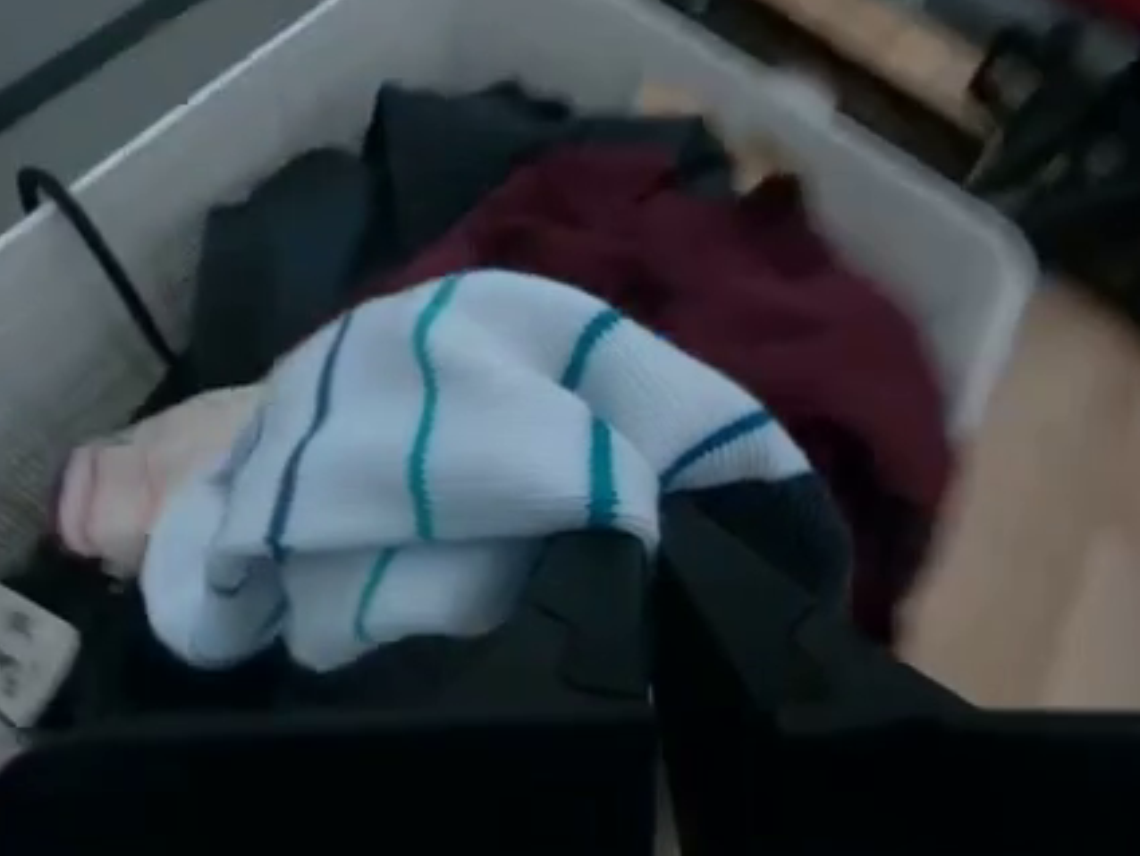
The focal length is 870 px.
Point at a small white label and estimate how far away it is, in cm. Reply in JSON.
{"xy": [4, 645], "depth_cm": 27.7}
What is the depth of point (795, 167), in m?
0.40
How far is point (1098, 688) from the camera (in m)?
0.52
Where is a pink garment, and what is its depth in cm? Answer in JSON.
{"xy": [124, 470], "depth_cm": 27.4}
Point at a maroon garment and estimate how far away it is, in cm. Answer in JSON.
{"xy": [714, 269], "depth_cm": 31.3}
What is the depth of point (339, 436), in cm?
11.1
